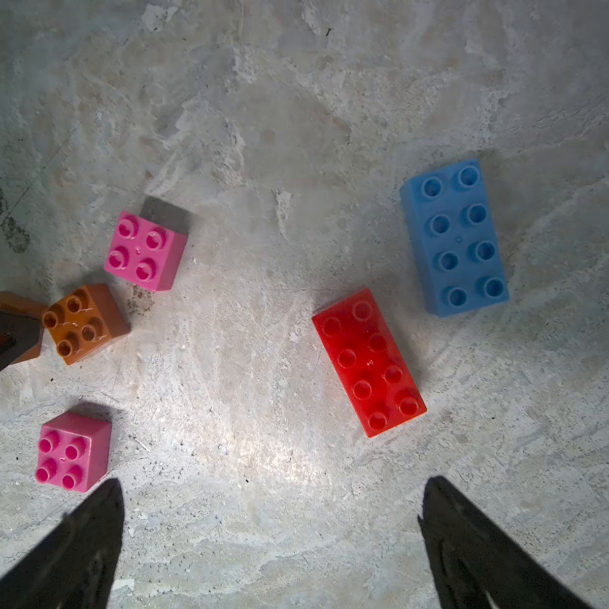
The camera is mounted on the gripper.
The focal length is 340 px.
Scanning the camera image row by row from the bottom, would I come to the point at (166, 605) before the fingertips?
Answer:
yes
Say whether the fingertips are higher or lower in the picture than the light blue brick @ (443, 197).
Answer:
lower
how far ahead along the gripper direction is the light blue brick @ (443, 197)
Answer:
9.6 cm
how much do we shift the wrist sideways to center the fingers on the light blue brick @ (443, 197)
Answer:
right 7.8 cm
